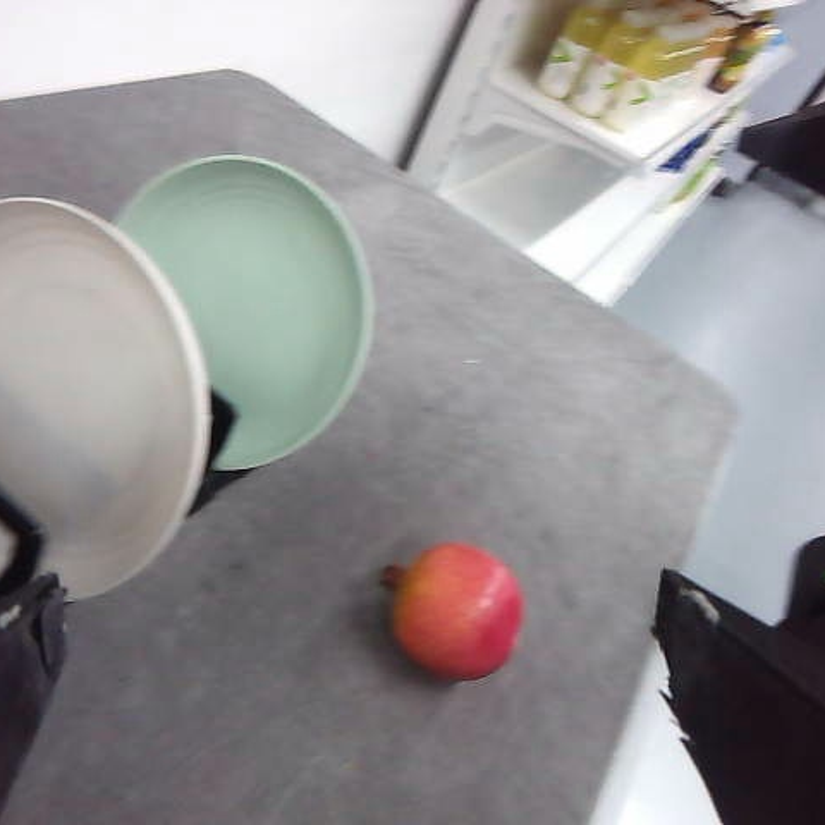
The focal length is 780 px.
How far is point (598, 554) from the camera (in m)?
0.633
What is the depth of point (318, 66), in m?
1.266
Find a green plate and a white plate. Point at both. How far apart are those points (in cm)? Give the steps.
Green plate: at (256, 250), depth ≈ 52.4 cm
White plate: at (42, 342), depth ≈ 42.6 cm
Offset across the image ≈ 12.6 cm
Depth offset = 52.4 − 42.6 = 9.8 cm
Total distance = √(offset across the image² + depth offset²) = √(12.6² + 9.8²) = 16.0 cm
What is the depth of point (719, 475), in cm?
78.1
